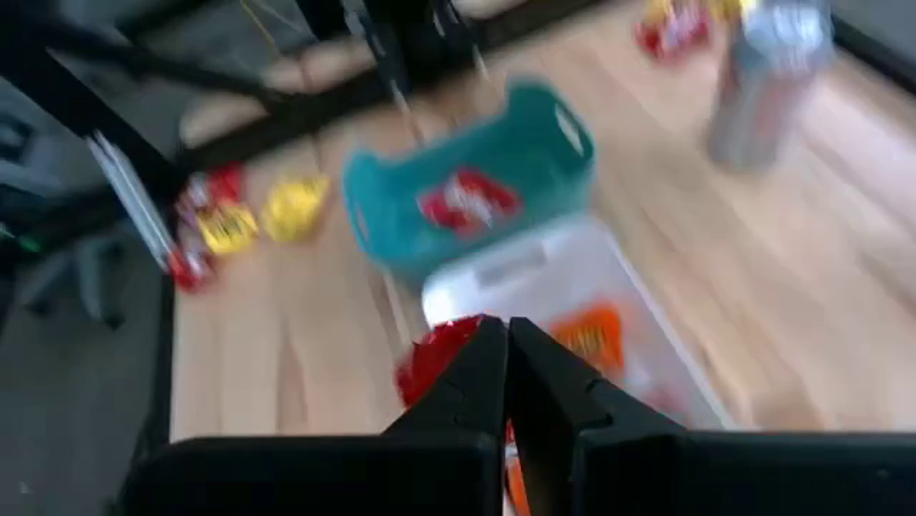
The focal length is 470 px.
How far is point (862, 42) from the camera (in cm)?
43.7
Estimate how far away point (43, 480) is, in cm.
141.8
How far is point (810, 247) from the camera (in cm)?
36.2
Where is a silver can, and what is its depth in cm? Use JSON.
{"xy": [780, 50], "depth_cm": 31.5}
